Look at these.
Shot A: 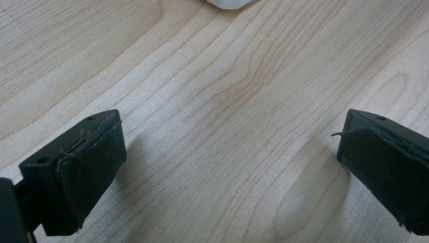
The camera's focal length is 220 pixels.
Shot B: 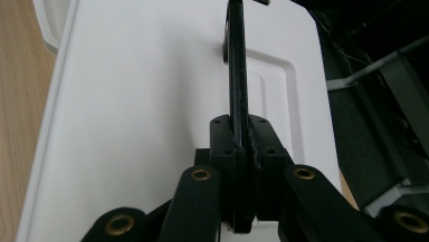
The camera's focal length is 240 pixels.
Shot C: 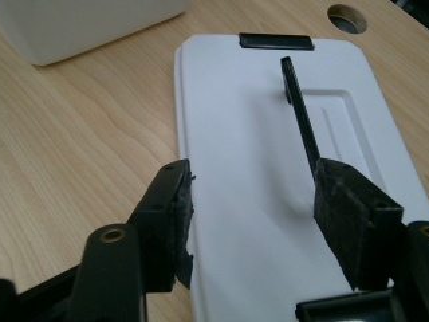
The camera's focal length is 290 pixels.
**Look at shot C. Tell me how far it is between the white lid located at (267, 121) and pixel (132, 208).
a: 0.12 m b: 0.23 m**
a: 0.12 m

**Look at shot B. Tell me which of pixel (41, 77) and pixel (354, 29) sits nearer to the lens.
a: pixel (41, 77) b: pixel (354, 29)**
a: pixel (41, 77)

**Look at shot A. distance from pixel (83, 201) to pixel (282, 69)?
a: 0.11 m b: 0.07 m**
a: 0.11 m

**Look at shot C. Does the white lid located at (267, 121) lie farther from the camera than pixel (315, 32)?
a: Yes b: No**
b: No

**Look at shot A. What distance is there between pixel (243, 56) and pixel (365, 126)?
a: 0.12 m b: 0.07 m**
b: 0.07 m

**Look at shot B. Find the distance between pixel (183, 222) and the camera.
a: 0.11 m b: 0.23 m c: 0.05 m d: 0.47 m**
c: 0.05 m

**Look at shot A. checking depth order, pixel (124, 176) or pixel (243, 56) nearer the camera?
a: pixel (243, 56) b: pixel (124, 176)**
b: pixel (124, 176)

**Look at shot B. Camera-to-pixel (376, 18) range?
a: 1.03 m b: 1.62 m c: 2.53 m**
b: 1.62 m

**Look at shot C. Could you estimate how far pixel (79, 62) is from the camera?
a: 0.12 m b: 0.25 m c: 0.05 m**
b: 0.25 m

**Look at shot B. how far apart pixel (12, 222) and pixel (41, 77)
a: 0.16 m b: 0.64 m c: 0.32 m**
a: 0.16 m

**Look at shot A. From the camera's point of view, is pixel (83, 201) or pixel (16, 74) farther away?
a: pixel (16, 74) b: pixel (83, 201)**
a: pixel (16, 74)

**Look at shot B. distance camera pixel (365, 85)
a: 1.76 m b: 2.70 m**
a: 1.76 m

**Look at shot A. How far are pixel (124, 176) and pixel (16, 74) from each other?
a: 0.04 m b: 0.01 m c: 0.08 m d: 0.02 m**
c: 0.08 m

